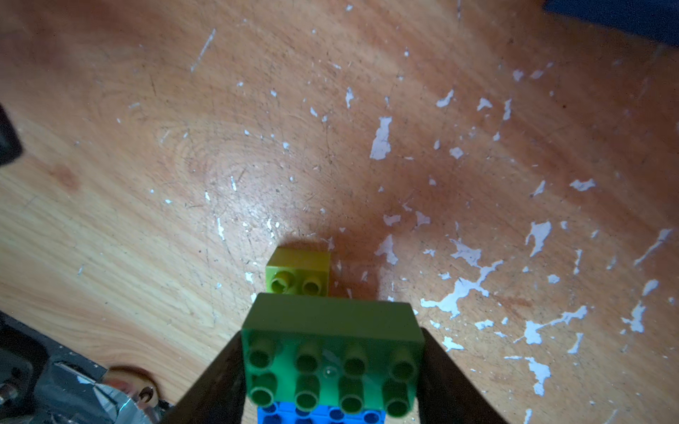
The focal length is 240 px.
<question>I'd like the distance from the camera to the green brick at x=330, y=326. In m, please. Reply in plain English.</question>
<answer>The depth of the green brick at x=330, y=326 is 0.082 metres.</answer>
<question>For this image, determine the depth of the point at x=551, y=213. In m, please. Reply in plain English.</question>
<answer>Along the camera's viewing axis, the point at x=551, y=213 is 0.124 metres out.</answer>
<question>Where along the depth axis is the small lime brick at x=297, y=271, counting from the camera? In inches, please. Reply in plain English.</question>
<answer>The camera sees the small lime brick at x=297, y=271 at a depth of 4.7 inches.</answer>
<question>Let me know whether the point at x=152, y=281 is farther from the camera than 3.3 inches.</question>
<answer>yep</answer>
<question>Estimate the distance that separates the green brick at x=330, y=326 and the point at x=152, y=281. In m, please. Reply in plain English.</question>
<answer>A straight line from the green brick at x=330, y=326 to the point at x=152, y=281 would be 0.132 metres long.</answer>
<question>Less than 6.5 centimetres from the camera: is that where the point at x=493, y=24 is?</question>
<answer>nope</answer>
